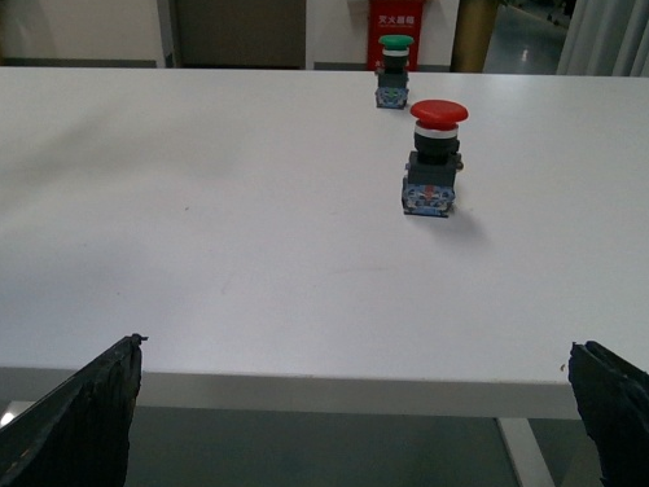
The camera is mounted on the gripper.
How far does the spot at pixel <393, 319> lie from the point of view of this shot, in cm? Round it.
28 cm or so.
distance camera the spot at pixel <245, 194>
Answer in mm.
The depth is 405 mm.
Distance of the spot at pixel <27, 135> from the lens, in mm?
507 mm or so.
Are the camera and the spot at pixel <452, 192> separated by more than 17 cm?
yes
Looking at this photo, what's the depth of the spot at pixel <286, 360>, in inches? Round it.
I'd say 10 in.
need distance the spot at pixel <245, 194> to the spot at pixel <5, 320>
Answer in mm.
I get 190 mm.
